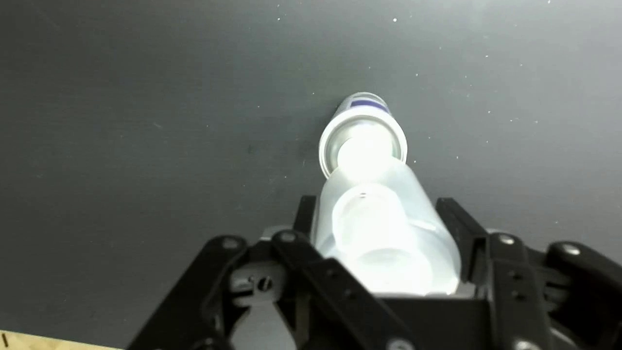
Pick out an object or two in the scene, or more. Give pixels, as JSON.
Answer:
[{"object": "lid", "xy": [388, 233]}]

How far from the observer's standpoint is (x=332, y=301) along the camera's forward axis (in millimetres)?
84

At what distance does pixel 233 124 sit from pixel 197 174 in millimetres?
83

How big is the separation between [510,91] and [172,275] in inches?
18.91

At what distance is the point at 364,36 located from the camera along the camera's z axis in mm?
375

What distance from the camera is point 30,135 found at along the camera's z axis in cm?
46.3

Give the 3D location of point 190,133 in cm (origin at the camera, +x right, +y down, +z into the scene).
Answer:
(-14.9, -5.3, 43.3)

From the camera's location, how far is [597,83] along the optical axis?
0.36 metres

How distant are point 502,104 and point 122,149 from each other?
1.477 feet

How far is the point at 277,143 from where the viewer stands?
422 millimetres

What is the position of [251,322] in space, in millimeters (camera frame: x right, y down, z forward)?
(-87, 208, 508)

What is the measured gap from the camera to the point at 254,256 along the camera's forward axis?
0.12 meters

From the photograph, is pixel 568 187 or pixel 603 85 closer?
pixel 603 85

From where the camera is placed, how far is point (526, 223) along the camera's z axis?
0.41 m

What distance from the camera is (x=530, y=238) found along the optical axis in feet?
1.37

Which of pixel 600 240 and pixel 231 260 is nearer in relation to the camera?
pixel 231 260

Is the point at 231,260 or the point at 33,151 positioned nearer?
the point at 231,260

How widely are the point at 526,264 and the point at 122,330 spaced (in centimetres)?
59.9
